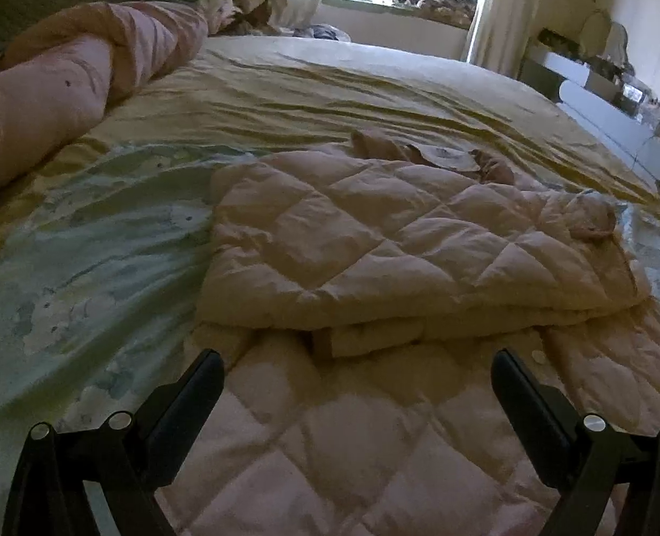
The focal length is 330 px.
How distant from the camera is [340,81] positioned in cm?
73.4

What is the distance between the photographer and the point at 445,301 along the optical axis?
209 mm

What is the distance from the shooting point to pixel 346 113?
1.836ft

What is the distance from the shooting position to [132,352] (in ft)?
0.709

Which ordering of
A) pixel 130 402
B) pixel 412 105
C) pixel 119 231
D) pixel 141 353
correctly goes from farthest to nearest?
pixel 412 105
pixel 119 231
pixel 141 353
pixel 130 402

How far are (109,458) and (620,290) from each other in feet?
1.296

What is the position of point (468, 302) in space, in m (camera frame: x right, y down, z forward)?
(0.094, 0.024, 0.210)

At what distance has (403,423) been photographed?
0.175 m

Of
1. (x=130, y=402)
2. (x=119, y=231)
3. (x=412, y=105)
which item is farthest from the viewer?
(x=412, y=105)

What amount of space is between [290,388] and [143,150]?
41.9cm

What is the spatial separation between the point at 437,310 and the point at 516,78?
2903 mm

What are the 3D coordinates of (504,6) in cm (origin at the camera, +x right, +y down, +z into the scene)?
(126.7, -198.5, 162.2)

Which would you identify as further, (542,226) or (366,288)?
(542,226)

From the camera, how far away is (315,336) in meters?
0.212

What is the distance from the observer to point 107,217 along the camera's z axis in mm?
330

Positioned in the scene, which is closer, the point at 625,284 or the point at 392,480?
the point at 392,480

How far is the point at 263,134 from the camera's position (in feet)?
1.562

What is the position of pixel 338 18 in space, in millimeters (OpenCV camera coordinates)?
(27, -1906, 1987)

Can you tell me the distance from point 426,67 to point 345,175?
105.1 centimetres

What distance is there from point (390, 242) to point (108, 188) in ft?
1.238

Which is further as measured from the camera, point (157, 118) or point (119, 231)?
point (157, 118)

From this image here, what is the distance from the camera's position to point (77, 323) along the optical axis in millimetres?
229

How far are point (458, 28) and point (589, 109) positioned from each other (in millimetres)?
1236
